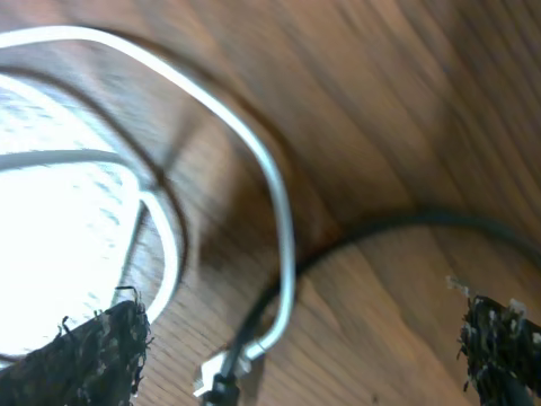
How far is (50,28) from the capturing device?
104 mm

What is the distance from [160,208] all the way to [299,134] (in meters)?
0.05

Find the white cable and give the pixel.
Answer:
(218,106)

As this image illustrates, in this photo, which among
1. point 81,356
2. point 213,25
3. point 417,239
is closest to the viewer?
point 81,356

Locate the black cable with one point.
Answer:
(445, 221)

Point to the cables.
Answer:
(285, 259)

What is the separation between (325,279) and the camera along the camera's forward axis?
0.13 meters

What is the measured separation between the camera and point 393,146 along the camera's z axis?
0.385 ft

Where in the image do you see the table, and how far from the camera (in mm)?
(524, 103), 116 mm

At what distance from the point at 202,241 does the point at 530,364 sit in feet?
0.31

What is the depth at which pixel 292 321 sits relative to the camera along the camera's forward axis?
13.3 centimetres

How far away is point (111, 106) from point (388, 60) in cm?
8.5

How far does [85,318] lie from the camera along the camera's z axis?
12.8 cm

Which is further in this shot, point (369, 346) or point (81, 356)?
point (369, 346)

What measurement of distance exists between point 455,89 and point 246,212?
0.08 m

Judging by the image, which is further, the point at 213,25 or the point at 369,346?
the point at 369,346

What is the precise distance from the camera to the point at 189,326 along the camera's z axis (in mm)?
131

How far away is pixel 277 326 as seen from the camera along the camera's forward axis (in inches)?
5.24

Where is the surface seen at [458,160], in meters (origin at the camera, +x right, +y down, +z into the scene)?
(0.064, -0.014, 0.120)

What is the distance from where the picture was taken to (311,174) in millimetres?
119

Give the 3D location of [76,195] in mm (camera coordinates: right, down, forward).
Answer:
(-60, -2, 117)
